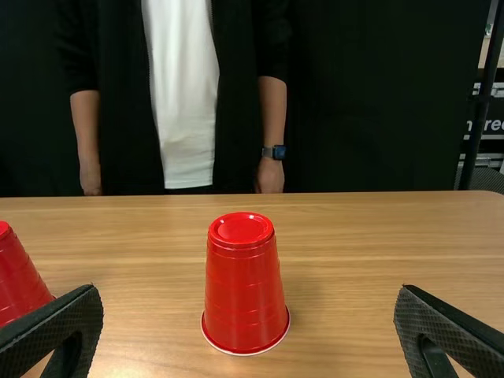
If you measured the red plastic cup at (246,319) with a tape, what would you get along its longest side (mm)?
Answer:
134
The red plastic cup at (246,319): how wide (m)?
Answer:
0.072
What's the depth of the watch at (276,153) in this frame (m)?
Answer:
0.687
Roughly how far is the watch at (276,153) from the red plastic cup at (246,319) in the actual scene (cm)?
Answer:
46.0
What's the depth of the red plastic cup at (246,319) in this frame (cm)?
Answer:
27.8
